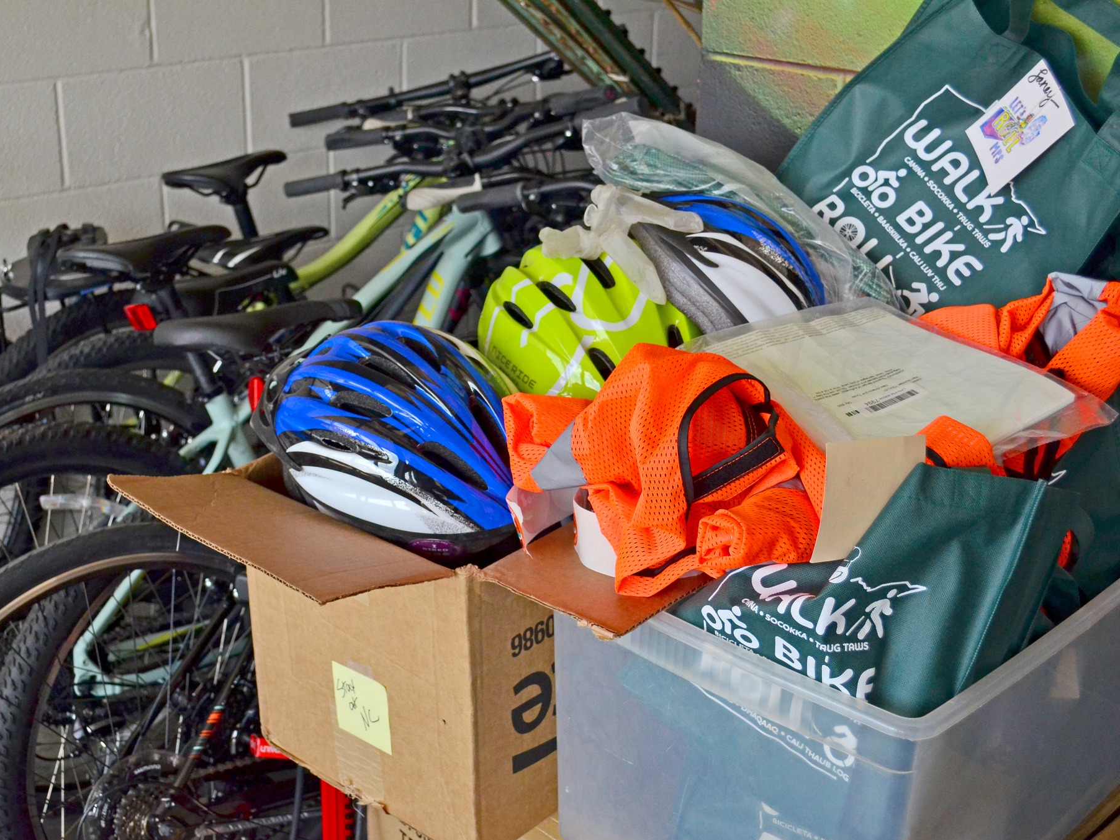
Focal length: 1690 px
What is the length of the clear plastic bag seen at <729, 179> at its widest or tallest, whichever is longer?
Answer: About 1.3 feet.
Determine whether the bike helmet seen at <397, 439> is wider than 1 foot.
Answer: no
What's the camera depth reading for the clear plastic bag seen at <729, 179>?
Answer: 6.2 feet.
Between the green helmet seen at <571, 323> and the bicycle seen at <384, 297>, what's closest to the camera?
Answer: The green helmet is nearer the lens.
